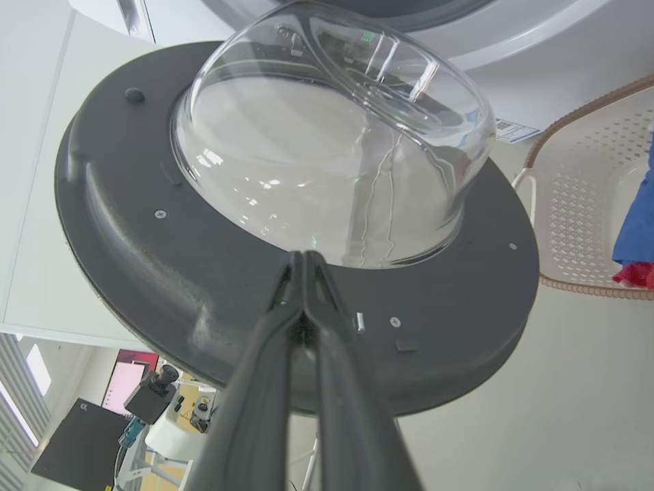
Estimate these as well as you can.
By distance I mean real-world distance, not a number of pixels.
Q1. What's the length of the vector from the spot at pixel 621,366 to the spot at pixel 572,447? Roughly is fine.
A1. I get 15cm.

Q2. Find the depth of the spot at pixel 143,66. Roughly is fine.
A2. It's 29cm away.

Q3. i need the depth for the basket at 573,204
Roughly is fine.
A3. Depth: 54cm.

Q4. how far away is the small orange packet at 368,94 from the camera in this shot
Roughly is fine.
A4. I can't see the small orange packet here.

